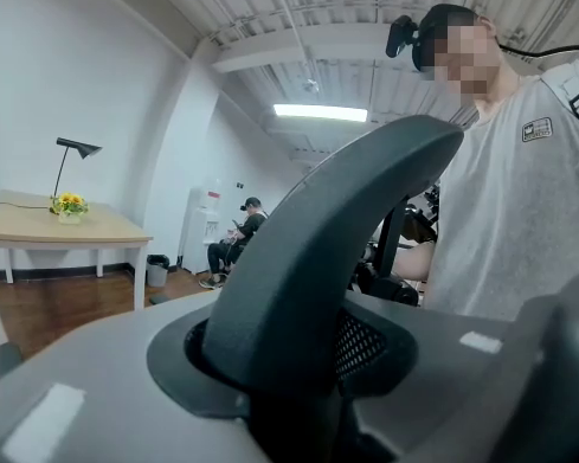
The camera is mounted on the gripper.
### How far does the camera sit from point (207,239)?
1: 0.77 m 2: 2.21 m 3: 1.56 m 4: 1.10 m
2

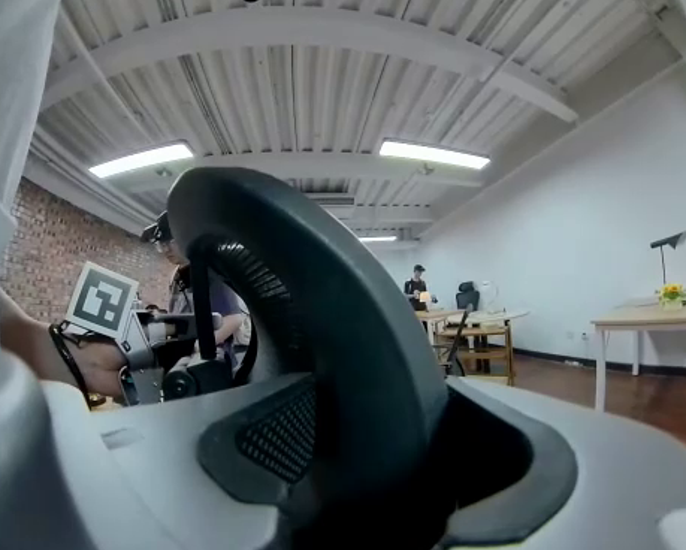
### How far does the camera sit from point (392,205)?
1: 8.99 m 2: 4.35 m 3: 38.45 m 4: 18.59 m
2

